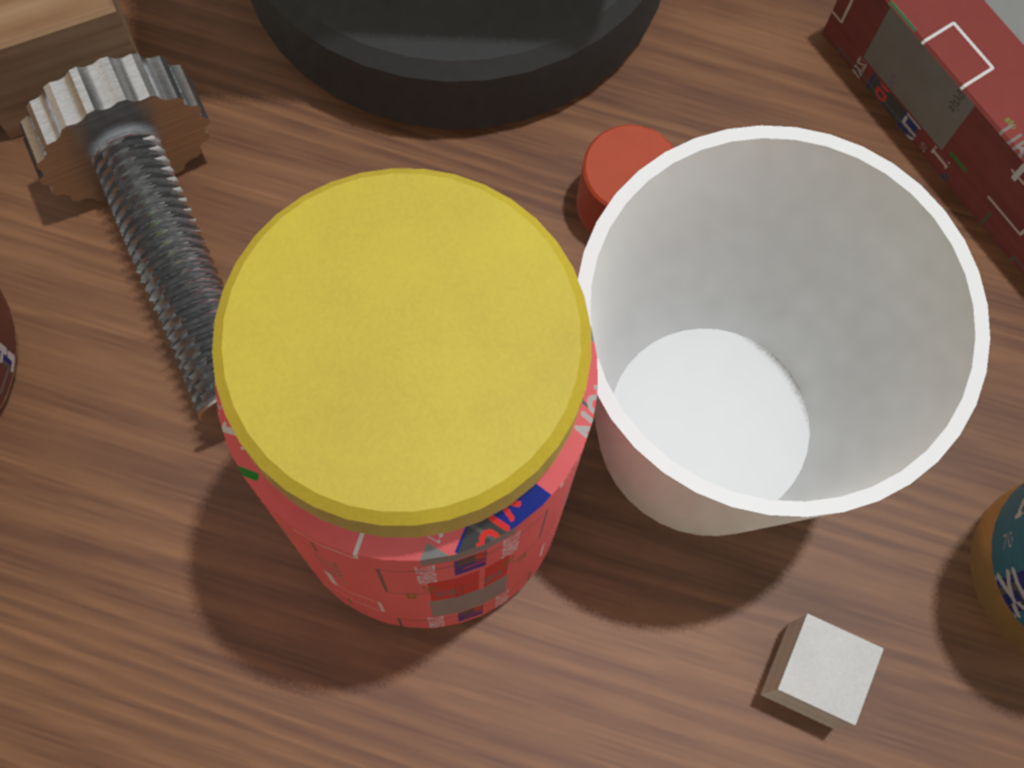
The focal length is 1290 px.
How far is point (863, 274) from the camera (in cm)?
31.0
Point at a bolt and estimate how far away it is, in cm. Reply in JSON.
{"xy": [131, 159], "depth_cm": 34.2}
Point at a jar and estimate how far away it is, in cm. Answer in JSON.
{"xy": [408, 389], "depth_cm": 22.3}
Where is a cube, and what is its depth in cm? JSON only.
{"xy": [822, 672], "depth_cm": 32.0}
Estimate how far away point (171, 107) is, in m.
0.343
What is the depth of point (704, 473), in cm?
35.1
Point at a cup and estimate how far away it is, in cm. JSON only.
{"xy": [778, 330], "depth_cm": 35.2}
